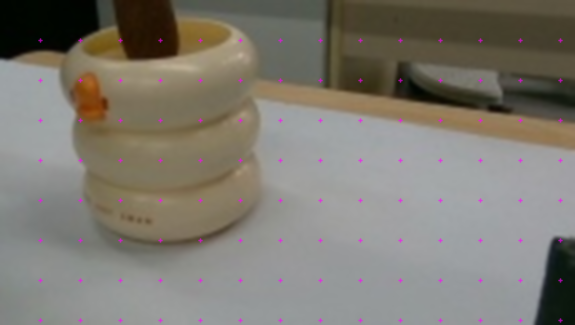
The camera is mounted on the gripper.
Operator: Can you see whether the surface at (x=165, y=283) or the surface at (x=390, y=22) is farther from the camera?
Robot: The surface at (x=390, y=22).
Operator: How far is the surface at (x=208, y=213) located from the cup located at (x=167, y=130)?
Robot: 51 millimetres.
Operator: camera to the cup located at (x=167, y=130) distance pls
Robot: 281 millimetres.
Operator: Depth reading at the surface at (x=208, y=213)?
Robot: 304 millimetres.
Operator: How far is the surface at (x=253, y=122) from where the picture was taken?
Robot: 313 millimetres.
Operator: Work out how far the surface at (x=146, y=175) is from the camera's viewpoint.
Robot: 285 millimetres.
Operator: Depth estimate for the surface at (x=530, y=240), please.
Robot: 319 millimetres.
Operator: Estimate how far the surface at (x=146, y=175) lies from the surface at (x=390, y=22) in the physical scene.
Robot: 1319 millimetres.
